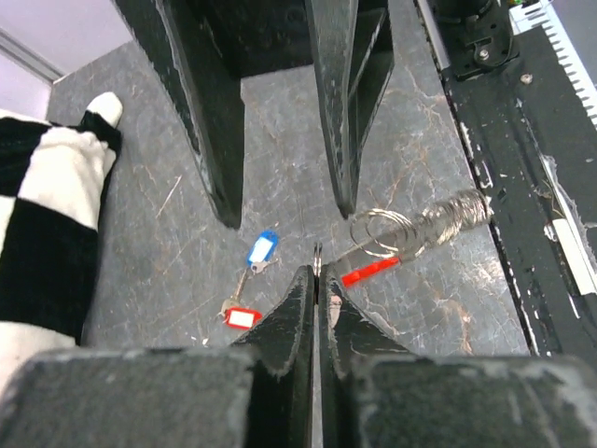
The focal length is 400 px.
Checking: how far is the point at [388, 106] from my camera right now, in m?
The z-distance from the camera to the point at [388, 106] is 0.471 m.
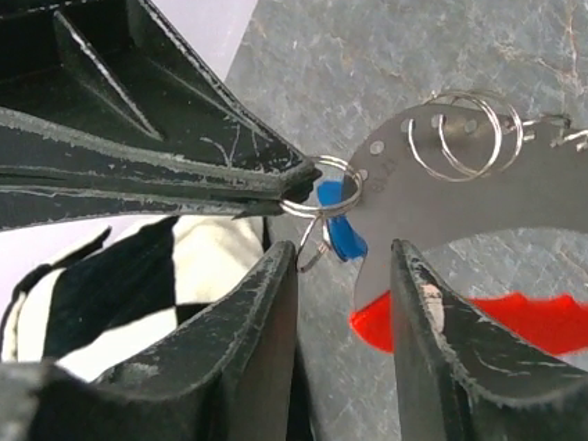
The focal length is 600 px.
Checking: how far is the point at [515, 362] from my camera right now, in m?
The z-distance from the camera to the point at [515, 362] is 0.077 m.
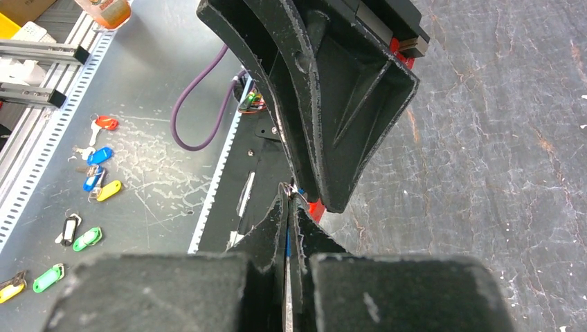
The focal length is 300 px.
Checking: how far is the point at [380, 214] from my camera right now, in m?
The z-distance from the camera to the point at [380, 214] is 0.418 m.
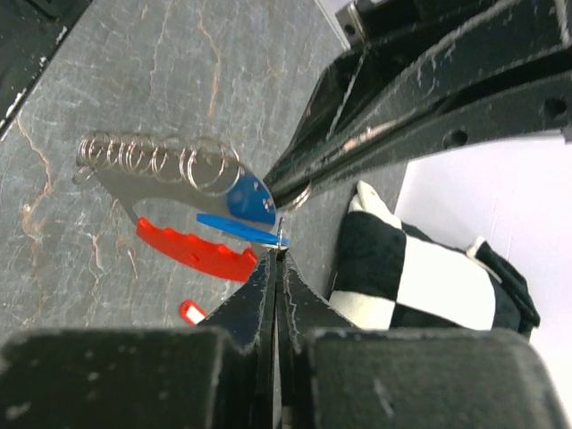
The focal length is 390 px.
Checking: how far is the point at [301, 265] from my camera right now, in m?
The z-distance from the camera to the point at [301, 265] is 0.636 m.
